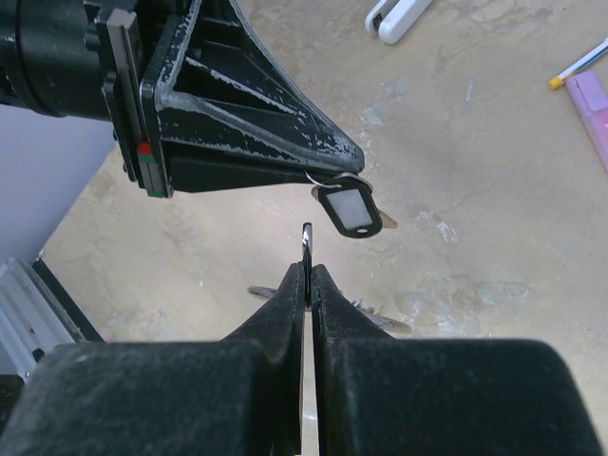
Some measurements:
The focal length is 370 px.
The depth of the spot at pixel 120,313 is 48.3 cm.
When the spot at pixel 526,85 and the spot at pixel 210,415 are compared by distance to the camera, the closer is the spot at pixel 210,415.
How much farther the spot at pixel 9,246 is than the spot at pixel 534,90 from the camera: 20.0 cm.
Between the spot at pixel 418,391 and the spot at pixel 306,90, the one more in the foreground is the spot at pixel 418,391.
Measured in 3D, the distance from the spot at pixel 526,85 to the spot at pixel 306,90 is 24.6 cm.
A string stretched from the spot at pixel 120,313 to the spot at pixel 210,415 would measure 52.0 cm.
